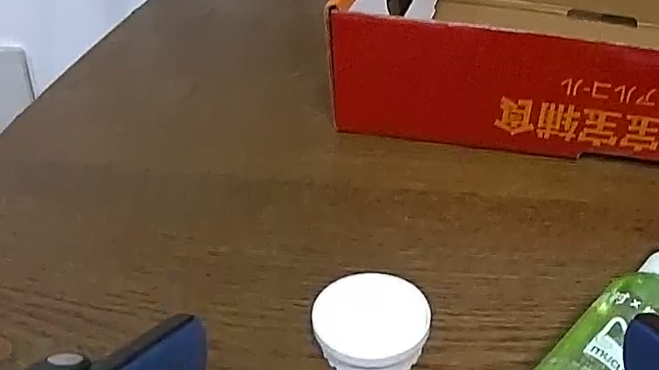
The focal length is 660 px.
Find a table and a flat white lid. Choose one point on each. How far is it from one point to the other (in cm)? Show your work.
Table: pixel (88, 188), depth ≈ 30.5 cm
Flat white lid: pixel (370, 330), depth ≈ 21.7 cm
Gap across the image ≈ 15.8 cm
Depth gap = 30.5 - 21.7 = 8.8 cm
Total distance = √(gap across the image² + depth gap²) = √(15.8² + 8.8²) = 18.1 cm
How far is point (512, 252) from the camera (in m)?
0.28
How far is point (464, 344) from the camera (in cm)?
23.5
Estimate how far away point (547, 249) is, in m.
0.28
